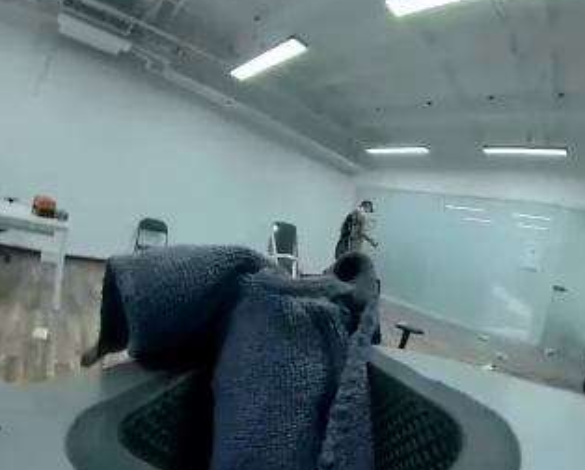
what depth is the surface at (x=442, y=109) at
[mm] ~4368 millimeters
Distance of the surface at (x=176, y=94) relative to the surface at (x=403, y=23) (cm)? ~339.6 centimeters
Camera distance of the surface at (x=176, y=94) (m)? ~3.905 meters
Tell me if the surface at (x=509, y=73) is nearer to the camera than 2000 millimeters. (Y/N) N
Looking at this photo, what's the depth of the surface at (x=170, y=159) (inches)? ~160.5 inches
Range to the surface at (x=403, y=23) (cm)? ~265.3 centimeters
